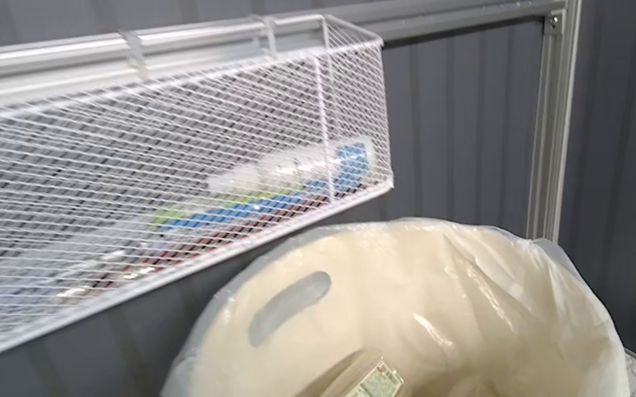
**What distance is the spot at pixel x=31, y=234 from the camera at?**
11.3 inches

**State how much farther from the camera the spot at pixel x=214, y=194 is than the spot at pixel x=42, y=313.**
3.3 inches

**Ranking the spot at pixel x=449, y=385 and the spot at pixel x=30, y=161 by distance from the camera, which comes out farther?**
the spot at pixel x=449, y=385

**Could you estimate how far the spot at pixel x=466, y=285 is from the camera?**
15.2 inches

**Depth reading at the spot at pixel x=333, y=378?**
17.2 inches

